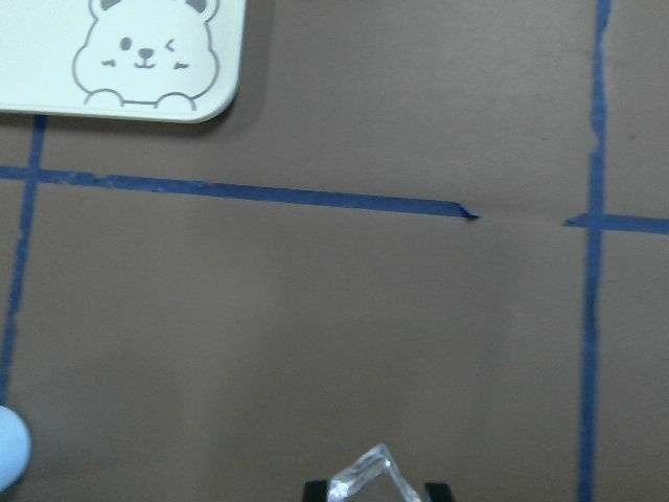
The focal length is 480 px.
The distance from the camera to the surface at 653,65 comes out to 0.32 meters.
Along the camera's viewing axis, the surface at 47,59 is 0.36 meters out.
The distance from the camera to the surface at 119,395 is 0.33 meters.
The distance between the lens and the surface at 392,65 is 0.34 meters.
